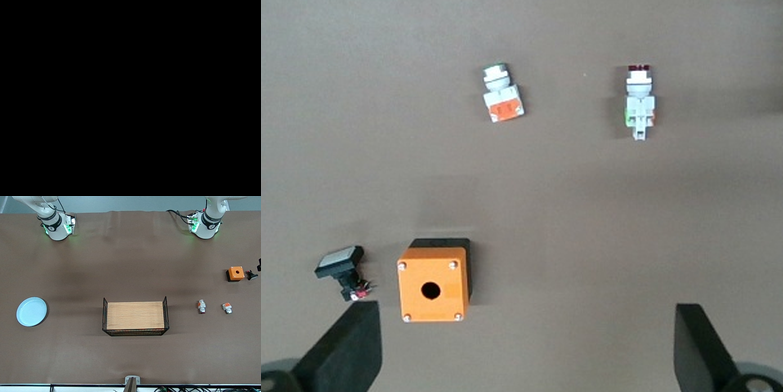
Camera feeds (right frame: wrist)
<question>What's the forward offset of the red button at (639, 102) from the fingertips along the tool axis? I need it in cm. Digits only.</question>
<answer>40.2</answer>
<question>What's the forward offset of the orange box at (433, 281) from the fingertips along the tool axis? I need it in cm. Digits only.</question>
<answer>39.3</answer>
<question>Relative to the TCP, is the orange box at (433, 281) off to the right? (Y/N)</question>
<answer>N</answer>
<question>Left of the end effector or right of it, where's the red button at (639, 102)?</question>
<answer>right</answer>
